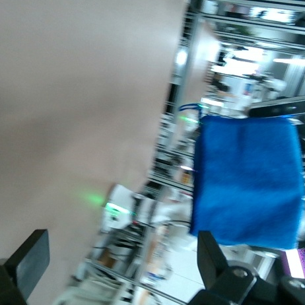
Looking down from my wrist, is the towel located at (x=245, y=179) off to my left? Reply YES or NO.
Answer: NO
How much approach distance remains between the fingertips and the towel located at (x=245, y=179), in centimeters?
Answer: The towel located at (x=245, y=179): 9.7 cm.
